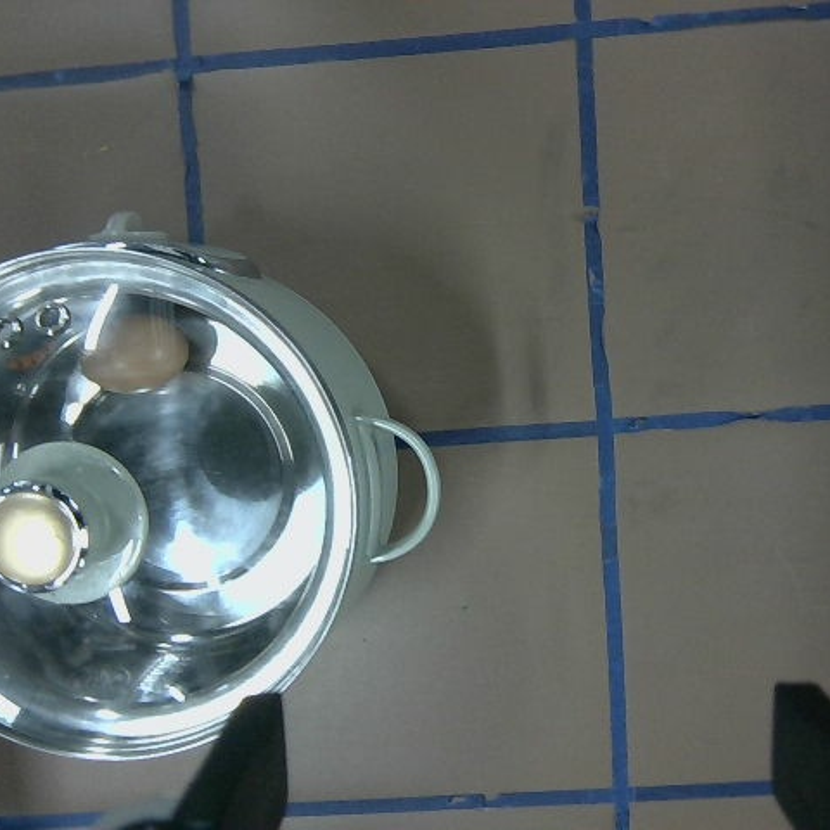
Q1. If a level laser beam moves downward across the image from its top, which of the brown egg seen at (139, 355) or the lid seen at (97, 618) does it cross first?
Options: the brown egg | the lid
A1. the brown egg

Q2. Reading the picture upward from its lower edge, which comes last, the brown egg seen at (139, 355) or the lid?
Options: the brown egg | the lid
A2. the brown egg

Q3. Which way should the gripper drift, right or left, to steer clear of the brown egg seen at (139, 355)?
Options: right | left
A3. right

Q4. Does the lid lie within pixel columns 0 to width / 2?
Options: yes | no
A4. yes

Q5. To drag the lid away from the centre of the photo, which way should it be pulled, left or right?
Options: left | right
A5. left

